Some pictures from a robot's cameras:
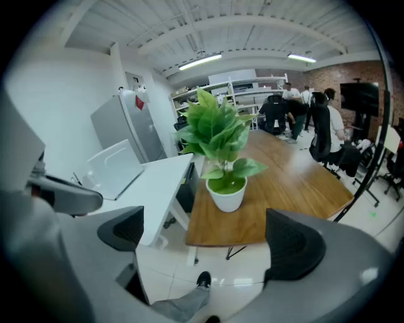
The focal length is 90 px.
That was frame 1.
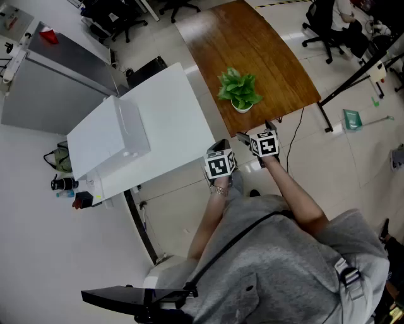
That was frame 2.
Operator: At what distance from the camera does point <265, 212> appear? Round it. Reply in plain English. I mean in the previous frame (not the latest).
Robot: The camera is 22 cm from point <265, 212>.
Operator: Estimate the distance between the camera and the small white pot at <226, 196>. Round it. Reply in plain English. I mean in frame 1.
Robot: Looks like 21 cm.
